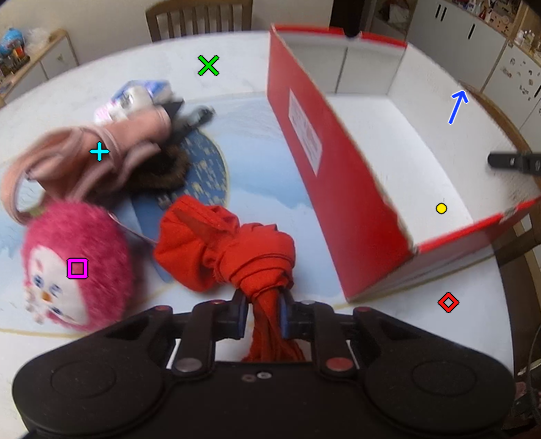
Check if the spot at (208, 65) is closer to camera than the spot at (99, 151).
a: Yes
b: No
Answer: b
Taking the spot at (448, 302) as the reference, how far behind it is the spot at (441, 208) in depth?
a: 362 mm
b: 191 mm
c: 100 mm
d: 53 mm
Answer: d
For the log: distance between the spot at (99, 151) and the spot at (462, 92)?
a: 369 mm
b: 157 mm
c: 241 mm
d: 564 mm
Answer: a
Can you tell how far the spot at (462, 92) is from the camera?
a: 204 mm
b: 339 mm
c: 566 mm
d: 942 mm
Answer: a
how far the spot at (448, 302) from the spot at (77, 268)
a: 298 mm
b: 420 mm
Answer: a
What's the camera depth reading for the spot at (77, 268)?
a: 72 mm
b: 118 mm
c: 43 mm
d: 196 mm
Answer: b
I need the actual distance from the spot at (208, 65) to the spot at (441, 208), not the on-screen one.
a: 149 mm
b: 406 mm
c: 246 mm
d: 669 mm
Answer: b
